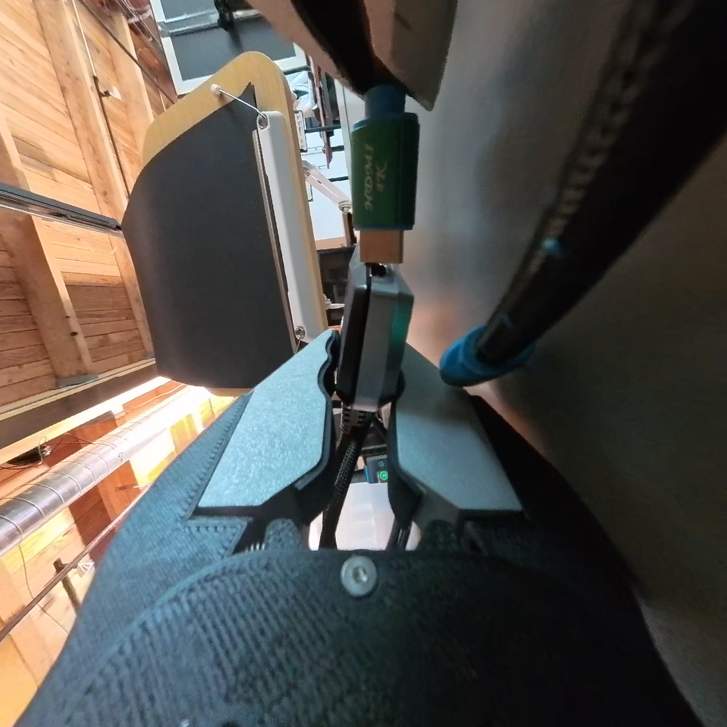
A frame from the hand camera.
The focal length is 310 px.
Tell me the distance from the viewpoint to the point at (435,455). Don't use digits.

Seven centimetres

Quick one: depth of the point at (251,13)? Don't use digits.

Sixty-six centimetres

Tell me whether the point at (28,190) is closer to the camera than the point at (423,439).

No

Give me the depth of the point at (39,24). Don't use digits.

Three hundred sixteen centimetres

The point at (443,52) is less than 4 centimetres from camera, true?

No

